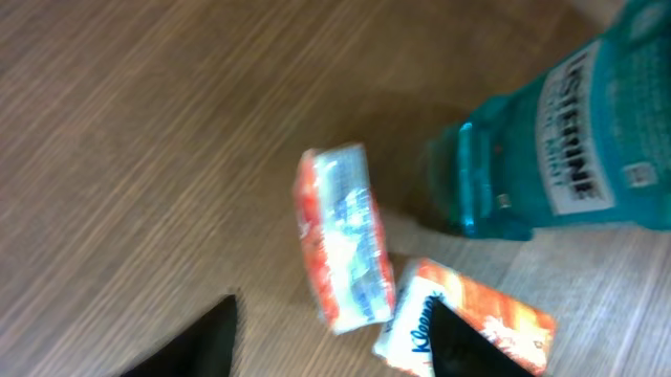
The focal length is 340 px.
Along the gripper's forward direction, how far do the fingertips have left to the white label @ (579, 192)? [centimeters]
3.1 cm
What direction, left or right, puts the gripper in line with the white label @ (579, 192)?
right
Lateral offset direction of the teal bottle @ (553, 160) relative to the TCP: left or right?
right
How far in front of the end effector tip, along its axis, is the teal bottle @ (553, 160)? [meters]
0.044 m
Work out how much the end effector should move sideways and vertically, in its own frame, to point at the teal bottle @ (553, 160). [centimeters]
8.0 cm right, then 2.9 cm up
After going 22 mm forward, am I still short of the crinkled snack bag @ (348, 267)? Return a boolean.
true
